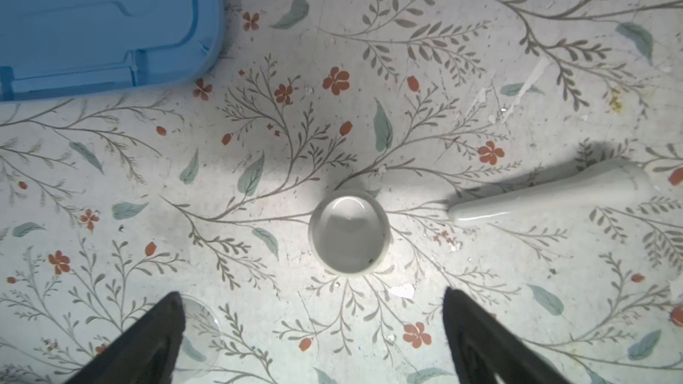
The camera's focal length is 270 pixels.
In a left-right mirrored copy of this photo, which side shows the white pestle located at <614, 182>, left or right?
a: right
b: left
b: left
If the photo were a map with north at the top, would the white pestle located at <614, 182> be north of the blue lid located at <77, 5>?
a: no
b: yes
a: no
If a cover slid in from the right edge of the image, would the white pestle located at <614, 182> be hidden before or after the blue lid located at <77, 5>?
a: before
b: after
a: before
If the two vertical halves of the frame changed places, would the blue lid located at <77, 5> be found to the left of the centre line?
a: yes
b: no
b: no
